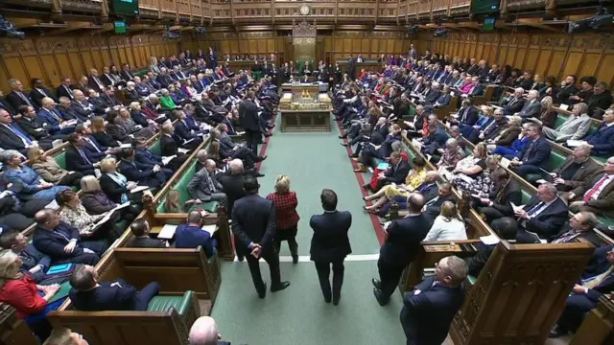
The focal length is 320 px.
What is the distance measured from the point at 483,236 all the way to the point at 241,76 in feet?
40.4

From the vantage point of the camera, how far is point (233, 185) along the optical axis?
13.3ft

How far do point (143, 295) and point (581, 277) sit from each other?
395 cm

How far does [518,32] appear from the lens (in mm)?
10383

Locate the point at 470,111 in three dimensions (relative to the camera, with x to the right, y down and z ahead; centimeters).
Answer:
(372, -139, 718)

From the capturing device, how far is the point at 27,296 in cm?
239

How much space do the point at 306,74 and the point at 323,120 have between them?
738 cm

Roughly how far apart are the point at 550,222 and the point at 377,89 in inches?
366

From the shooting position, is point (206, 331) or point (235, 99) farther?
point (235, 99)

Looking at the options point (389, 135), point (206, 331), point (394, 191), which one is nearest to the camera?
point (206, 331)

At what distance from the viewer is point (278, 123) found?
10.7 m

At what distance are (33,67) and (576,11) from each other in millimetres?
13517

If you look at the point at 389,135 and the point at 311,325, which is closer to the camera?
the point at 311,325

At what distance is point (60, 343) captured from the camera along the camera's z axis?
5.91ft

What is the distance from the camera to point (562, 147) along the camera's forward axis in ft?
16.1

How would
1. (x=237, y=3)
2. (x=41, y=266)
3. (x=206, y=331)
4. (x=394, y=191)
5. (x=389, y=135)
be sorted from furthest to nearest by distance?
(x=237, y=3) → (x=389, y=135) → (x=394, y=191) → (x=41, y=266) → (x=206, y=331)

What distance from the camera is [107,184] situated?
4.08 meters

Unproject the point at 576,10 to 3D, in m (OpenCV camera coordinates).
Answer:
(6.08, -3.67, 7.13)

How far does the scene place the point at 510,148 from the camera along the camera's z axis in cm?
576

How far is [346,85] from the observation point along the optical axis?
40.8 ft

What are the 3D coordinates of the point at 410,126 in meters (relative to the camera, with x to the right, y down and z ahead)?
(2.52, -1.14, 7.72)

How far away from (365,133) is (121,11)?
26.3 ft

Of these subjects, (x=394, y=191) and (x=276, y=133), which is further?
(x=276, y=133)
